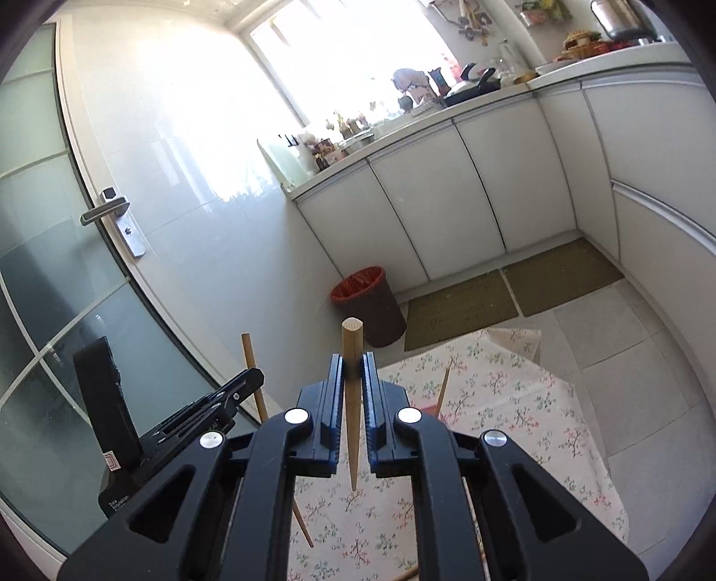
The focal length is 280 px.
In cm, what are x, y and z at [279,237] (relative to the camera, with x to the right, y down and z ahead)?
(-30.1, -23.6, 107.0)

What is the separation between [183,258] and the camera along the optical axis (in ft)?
2.160

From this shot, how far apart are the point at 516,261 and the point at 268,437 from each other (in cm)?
137.8

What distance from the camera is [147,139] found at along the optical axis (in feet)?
1.924

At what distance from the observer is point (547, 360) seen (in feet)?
2.269

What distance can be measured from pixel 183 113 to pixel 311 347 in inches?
41.84

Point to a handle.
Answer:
(105, 212)

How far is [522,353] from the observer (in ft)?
1.865

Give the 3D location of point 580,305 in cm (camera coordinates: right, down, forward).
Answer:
(81.9, 3.7, 74.6)

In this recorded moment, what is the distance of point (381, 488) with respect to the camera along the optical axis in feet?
1.354

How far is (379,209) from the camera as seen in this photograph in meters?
1.168

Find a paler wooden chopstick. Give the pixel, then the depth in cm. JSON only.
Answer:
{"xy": [351, 343], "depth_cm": 11.2}

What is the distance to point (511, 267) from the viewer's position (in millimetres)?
1167

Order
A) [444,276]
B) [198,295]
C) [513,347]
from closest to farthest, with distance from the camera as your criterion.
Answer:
1. [513,347]
2. [198,295]
3. [444,276]

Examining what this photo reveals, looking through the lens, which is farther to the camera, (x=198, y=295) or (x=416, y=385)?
(x=198, y=295)

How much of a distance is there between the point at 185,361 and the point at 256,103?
141.2 cm

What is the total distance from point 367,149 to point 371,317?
2.328ft

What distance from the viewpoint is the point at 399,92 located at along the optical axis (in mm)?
1331

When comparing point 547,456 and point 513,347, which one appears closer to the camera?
point 547,456
